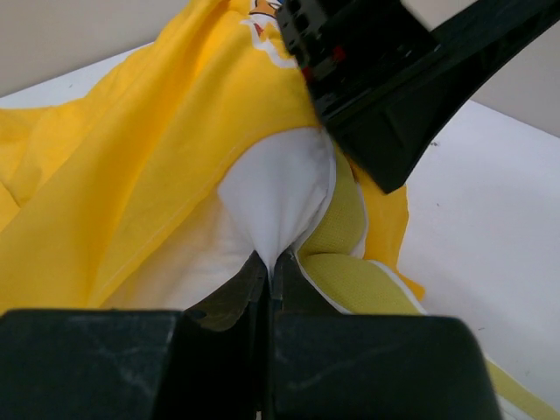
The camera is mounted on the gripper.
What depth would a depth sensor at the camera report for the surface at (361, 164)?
0.160 m.
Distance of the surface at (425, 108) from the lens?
0.155 m.
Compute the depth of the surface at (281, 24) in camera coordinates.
0.167 m.
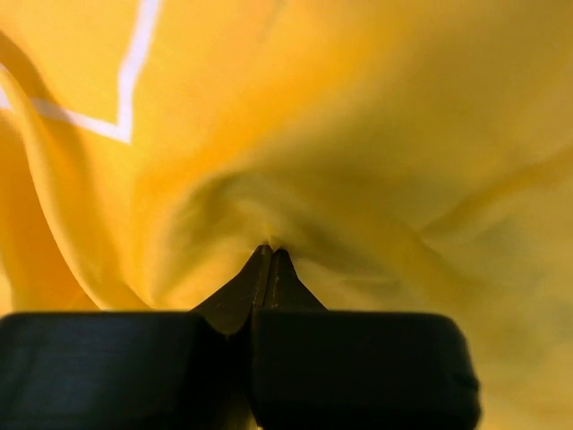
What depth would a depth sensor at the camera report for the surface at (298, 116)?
0.112 m.
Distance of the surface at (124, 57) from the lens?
0.117 m.
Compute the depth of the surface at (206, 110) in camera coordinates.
0.120 m.
